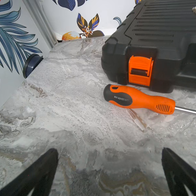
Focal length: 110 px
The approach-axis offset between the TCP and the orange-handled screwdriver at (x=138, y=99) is 0.08m.
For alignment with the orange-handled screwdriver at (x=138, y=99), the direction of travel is right.
